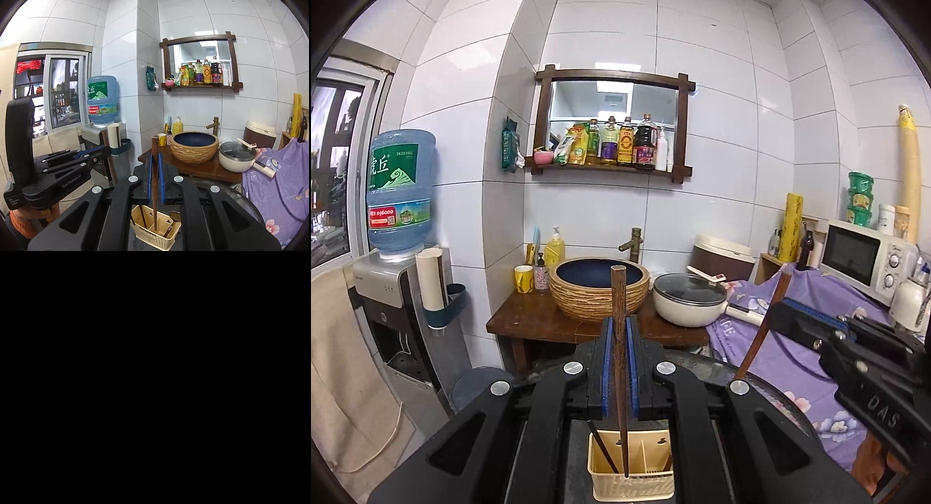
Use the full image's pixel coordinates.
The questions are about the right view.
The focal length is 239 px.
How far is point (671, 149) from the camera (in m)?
0.998
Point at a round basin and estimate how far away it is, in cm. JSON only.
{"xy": [597, 289], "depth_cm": 74.7}
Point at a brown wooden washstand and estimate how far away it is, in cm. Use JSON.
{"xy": [543, 322], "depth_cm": 79.0}
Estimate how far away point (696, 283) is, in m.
0.889
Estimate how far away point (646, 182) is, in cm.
107.2
